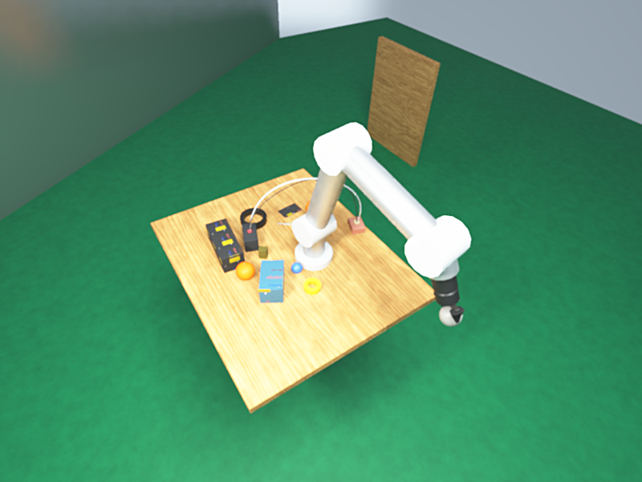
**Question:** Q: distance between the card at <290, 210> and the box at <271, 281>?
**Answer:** Approx. 0.43 m

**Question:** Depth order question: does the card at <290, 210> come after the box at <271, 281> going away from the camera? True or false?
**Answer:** True

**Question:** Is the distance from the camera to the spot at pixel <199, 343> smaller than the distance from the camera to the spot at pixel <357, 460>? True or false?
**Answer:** False

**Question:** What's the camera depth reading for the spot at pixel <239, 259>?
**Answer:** Approx. 1.35 m

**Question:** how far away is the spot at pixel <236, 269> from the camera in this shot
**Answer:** Approx. 1.32 m

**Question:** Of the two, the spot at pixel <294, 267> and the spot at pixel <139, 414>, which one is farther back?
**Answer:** The spot at pixel <139, 414>

